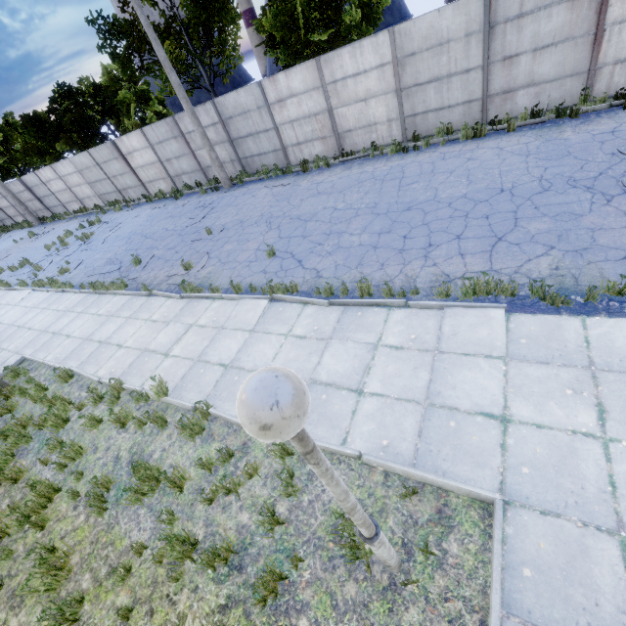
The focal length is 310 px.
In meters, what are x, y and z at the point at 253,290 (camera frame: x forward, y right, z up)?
(8.30, -1.57, 0.58)

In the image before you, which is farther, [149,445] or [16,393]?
[16,393]

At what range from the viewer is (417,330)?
18.7 ft

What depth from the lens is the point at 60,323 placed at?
11.1 meters

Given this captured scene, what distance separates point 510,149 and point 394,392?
30.1ft

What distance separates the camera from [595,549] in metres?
3.04

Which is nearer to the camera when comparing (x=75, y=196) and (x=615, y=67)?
(x=615, y=67)

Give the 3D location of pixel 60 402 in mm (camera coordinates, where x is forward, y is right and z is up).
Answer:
(7273, -5876, -2080)

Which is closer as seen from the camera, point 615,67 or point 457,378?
point 457,378

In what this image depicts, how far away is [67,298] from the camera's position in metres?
12.7

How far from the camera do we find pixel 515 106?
10.9 meters

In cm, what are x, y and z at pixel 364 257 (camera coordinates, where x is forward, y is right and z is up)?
(792, 130, 140)

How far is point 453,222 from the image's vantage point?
7773mm

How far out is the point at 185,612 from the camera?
3.73 metres

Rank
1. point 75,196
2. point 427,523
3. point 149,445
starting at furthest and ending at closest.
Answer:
point 75,196
point 149,445
point 427,523

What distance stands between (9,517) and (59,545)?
51.3 inches

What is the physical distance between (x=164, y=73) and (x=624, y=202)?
777 inches

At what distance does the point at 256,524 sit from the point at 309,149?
15.1m

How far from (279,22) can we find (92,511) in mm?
16428

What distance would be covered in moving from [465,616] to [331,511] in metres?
1.63

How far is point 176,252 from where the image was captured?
12.4m

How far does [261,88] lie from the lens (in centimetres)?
1377

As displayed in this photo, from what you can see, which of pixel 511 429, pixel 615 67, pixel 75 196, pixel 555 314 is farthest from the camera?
pixel 75 196
